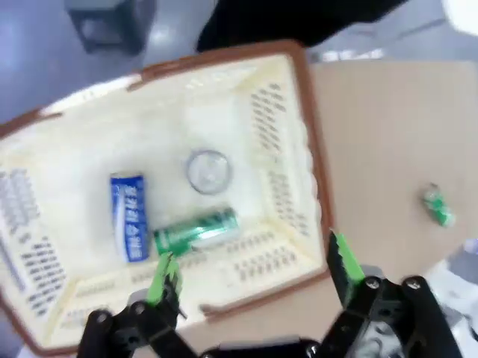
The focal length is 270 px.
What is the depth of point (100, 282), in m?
0.39
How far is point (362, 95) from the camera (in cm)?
47.5
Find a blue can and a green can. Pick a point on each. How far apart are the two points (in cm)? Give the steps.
Blue can: at (129, 226), depth ≈ 36.7 cm
Green can: at (196, 230), depth ≈ 39.5 cm
Difference in the image plane ≈ 9.5 cm
Depth difference = 39.5 - 36.7 = 2.8 cm
Straight-line distance = √(difference in the image plane² + depth difference²) = √(9.5² + 2.8²) = 9.9 cm
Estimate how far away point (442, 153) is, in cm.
56.4
